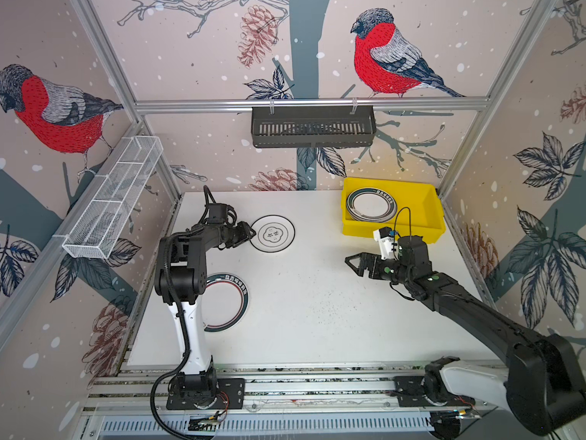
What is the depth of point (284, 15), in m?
0.81
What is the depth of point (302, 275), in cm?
98.5
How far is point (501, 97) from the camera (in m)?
0.93
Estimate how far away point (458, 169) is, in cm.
116.2
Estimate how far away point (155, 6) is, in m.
0.78
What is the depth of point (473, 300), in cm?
54.8
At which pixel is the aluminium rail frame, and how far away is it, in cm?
(348, 389), 76.5 cm
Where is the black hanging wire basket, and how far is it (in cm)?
(282, 128), 110.4 cm
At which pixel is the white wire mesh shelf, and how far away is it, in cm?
(94, 235), 71.2 cm
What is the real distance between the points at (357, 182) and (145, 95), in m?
0.87
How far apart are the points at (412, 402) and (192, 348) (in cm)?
57.8
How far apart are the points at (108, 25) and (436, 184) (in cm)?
131.5
